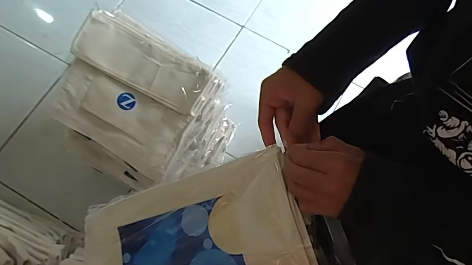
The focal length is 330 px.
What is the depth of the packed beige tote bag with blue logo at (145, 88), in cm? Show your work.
Endpoints: (71, 45), (229, 144)
Physical span ≈ 37.7 cm
Span in the image = √((229 − 71)² + (144 − 45)²) = 186 px
Depth = focal length × physical span / span in the image = 330 × 37.7 / 186 = 66.9 cm
